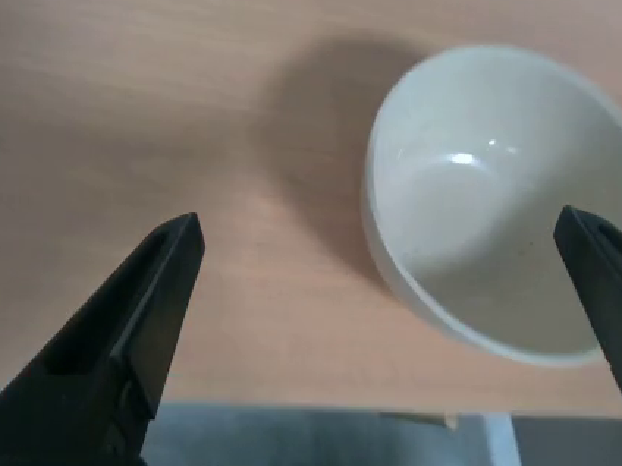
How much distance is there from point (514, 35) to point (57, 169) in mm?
266

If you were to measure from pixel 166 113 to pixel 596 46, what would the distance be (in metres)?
0.278

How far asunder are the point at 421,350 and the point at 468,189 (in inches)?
3.41

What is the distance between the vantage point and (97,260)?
0.197 meters

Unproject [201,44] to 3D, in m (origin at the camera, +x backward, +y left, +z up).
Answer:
(-0.242, 0.053, 0.093)

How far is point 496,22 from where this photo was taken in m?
0.293

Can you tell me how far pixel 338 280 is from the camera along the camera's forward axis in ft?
0.704

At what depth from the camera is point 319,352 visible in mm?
202

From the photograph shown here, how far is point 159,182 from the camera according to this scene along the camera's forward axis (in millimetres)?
213

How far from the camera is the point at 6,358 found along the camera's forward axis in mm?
179

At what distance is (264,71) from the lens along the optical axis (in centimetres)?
24.4

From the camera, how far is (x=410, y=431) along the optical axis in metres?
0.959

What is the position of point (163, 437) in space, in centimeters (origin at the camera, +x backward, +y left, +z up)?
(-86.5, 26.2, -36.7)

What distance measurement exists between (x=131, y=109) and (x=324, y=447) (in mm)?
851

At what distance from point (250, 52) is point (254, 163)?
0.206ft

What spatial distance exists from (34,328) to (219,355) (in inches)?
2.69

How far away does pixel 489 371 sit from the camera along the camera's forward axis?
0.213 metres

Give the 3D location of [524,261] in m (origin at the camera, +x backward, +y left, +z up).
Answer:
(-0.234, -0.109, -0.014)
